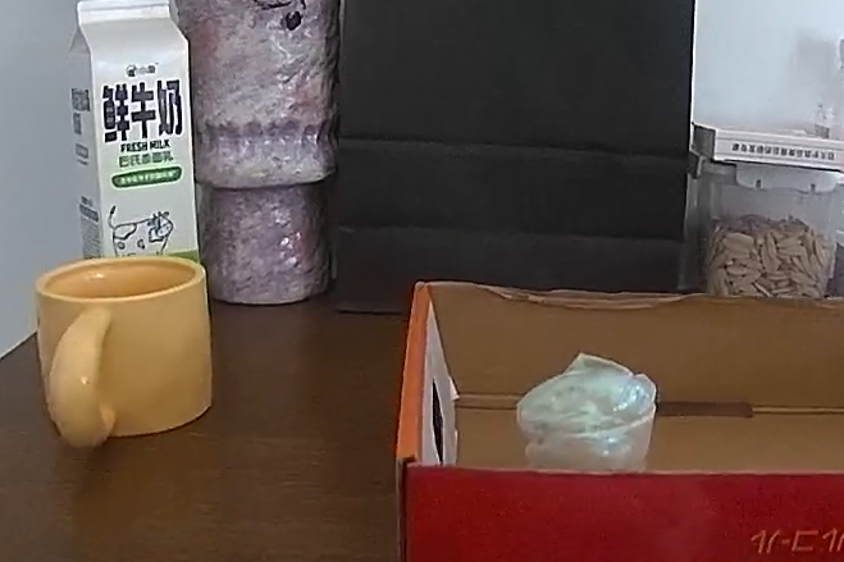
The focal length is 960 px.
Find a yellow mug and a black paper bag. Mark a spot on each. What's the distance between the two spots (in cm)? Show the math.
Yellow mug: at (119, 323), depth ≈ 46.4 cm
Black paper bag: at (519, 17), depth ≈ 65.1 cm
Offset in the image plane ≈ 31.5 cm
Depth offset = 65.1 - 46.4 = 18.7 cm
Distance = √(offset in the image plane² + depth offset²) = √(31.5² + 18.7²) = 36.6 cm
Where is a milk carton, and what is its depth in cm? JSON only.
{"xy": [127, 63], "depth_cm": 61.4}
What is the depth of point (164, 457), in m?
0.47
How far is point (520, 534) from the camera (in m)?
0.30
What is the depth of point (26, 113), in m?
0.80
